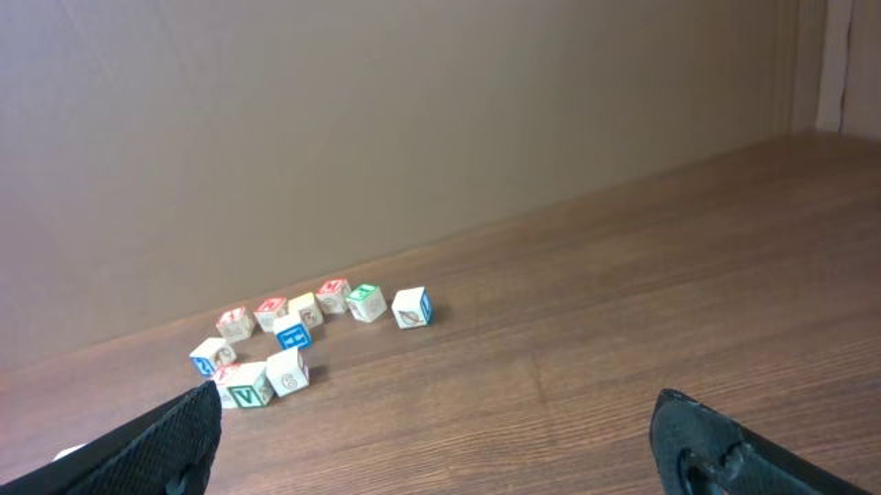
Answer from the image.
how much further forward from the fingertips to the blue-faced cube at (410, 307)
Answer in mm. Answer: About 310 millimeters, forward only.
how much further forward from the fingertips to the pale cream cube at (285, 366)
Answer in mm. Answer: About 257 millimeters, forward only.
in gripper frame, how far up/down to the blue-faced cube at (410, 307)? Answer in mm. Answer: Move 170 millimeters down.
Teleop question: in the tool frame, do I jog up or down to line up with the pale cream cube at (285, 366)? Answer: It's down in the gripper's frame.
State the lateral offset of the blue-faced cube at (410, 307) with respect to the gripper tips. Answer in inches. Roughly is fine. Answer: Roughly 1 inch to the left.
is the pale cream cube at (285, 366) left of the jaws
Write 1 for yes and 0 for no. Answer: 1
